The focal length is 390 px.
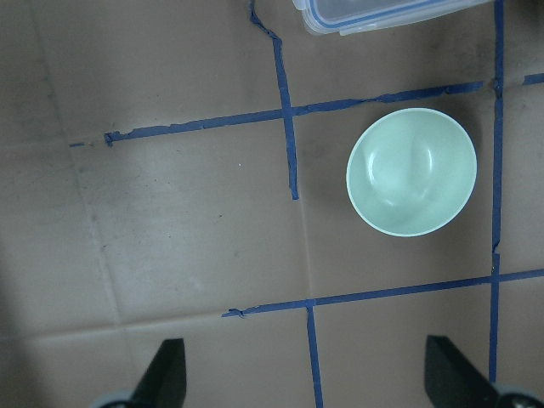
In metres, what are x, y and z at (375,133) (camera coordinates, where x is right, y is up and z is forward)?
(0.108, 0.075, 0.432)

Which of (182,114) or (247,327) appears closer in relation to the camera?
(182,114)

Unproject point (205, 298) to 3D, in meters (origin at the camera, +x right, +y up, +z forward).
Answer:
(-0.091, -0.123, 0.496)

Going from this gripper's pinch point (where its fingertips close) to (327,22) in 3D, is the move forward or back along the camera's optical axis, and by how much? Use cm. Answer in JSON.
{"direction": "forward", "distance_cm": 18.4}

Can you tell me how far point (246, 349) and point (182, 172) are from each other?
24.6 centimetres

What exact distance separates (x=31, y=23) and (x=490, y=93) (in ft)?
1.643

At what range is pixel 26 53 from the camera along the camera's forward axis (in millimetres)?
417

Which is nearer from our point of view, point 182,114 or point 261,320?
point 182,114

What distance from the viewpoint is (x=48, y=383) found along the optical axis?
20.67 inches

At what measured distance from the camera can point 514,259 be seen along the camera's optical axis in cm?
48.9

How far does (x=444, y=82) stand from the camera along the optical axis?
43.4 cm

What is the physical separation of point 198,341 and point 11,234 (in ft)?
0.861

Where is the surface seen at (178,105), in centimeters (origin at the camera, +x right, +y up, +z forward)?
(-11.0, 10.6, 43.4)

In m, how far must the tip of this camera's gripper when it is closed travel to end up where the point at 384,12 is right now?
0.299

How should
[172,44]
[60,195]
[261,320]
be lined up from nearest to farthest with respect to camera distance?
1. [172,44]
2. [60,195]
3. [261,320]

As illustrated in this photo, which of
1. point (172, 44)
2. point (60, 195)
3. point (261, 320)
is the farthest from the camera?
point (261, 320)

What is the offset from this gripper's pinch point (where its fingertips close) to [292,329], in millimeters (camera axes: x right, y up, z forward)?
(9, -106, 350)

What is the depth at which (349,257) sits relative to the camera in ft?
1.591

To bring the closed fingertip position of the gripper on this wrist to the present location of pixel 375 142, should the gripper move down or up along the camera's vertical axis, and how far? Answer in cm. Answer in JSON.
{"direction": "up", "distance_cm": 12.6}

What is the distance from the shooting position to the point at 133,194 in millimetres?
458

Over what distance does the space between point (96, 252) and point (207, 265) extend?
0.444ft

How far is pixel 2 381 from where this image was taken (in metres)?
0.523

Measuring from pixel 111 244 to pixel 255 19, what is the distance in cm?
30.8

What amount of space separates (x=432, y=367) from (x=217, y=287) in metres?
0.380

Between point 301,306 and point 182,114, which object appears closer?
point 182,114

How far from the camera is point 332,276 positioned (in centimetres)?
49.1

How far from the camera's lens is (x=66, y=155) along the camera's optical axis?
44.5 centimetres
